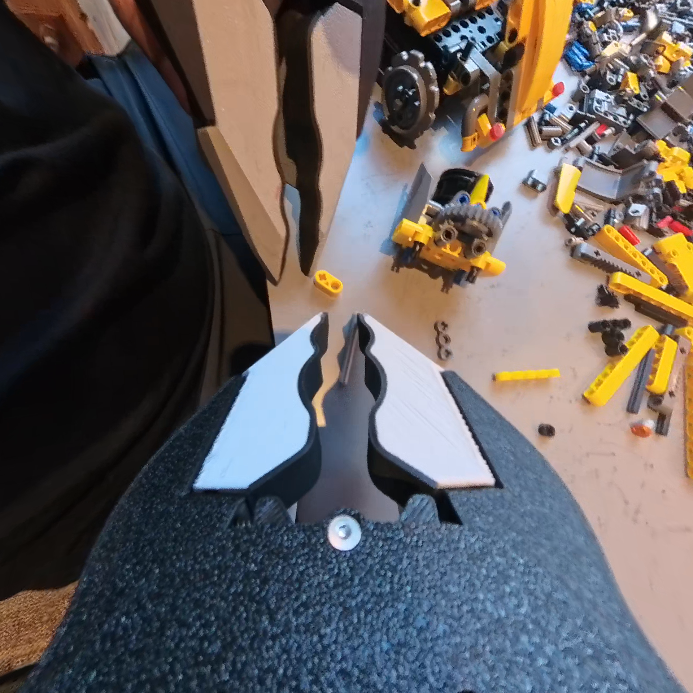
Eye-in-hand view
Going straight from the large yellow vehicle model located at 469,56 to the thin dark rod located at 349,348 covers 0.173 m.
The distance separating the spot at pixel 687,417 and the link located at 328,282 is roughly 0.240 m.
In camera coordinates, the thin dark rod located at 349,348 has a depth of 0.153 m.
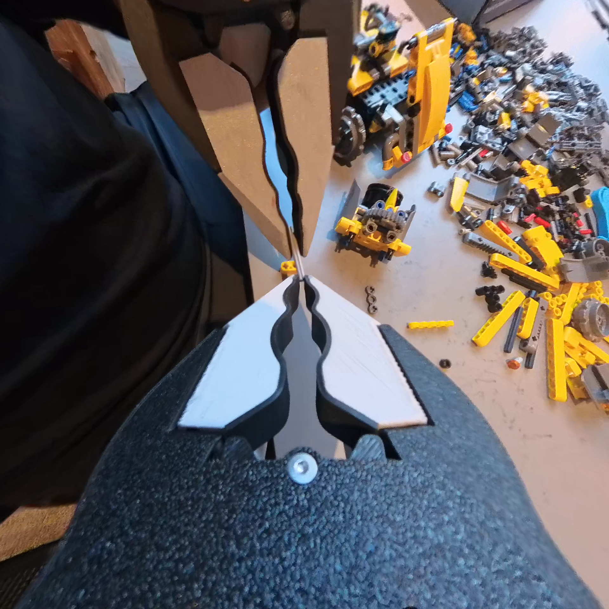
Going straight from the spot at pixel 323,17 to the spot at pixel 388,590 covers 0.178 m.
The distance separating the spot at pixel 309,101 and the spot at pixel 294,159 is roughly 0.025 m.
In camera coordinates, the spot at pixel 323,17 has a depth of 0.108 m.
